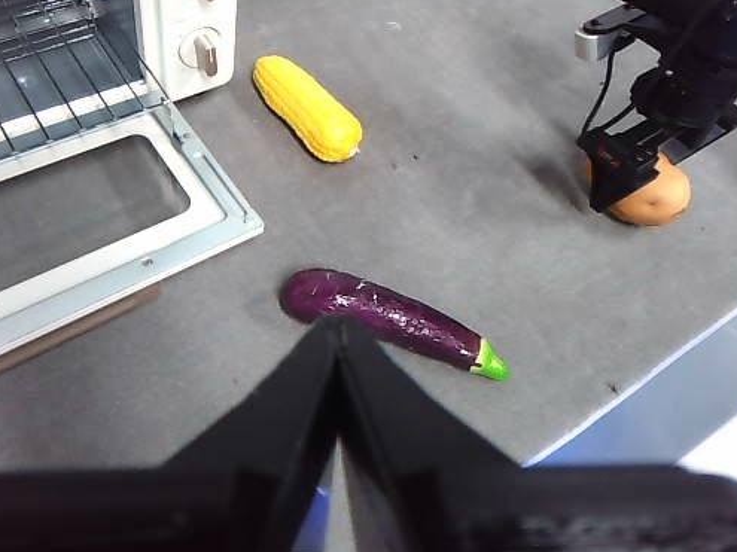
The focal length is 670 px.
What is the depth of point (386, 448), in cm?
8.2
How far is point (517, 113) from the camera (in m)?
0.67
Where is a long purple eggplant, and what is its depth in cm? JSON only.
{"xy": [395, 317], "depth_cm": 47.9}
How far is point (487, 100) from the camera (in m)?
0.67
